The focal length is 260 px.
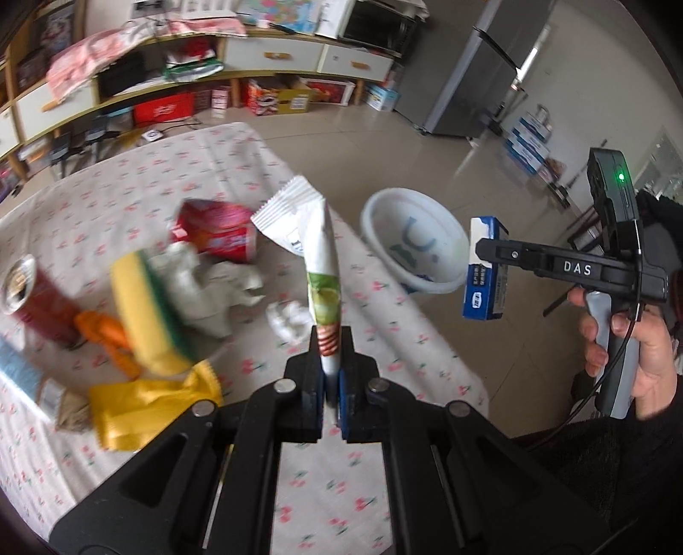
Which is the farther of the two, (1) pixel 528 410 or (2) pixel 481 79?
(2) pixel 481 79

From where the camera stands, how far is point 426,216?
44.0 centimetres

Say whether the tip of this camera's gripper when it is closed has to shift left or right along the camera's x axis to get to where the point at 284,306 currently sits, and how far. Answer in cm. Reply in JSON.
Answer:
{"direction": "left", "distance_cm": 3.8}

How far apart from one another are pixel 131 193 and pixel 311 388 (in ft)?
1.062

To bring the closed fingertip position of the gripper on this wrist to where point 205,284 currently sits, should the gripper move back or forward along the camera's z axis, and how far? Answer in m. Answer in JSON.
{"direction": "forward", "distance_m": 0.047}

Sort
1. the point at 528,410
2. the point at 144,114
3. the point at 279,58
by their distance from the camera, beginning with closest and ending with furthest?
the point at 528,410, the point at 144,114, the point at 279,58

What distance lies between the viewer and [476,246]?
7.71 inches

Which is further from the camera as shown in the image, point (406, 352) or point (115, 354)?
point (406, 352)

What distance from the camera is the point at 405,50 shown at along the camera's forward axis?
3.825ft

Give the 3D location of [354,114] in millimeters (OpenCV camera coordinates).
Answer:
(137, -865, 1289)

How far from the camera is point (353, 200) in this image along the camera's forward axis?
2.772ft

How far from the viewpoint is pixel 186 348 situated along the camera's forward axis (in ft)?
0.548

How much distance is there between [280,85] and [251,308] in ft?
4.031

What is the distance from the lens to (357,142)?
1094 millimetres

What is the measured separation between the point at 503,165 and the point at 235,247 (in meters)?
2.320

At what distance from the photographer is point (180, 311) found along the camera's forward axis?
161 millimetres

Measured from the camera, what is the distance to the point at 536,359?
70.9 cm

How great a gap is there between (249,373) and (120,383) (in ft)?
0.377

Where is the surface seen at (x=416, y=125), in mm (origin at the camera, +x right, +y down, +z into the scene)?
(545, -901, 1421)

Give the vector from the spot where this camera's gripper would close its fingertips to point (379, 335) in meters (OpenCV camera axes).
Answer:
(0.047, 0.029, 0.111)

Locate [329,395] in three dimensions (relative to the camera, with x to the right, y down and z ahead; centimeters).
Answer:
(0.0, 4.6, 8.7)

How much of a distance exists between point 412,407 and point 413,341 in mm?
200

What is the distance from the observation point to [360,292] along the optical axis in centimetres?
26.8

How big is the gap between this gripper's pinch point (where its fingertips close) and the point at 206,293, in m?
0.101

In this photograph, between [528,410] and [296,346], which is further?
[528,410]

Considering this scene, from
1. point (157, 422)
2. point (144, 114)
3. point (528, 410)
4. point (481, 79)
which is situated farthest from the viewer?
point (481, 79)

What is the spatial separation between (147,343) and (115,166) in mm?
299
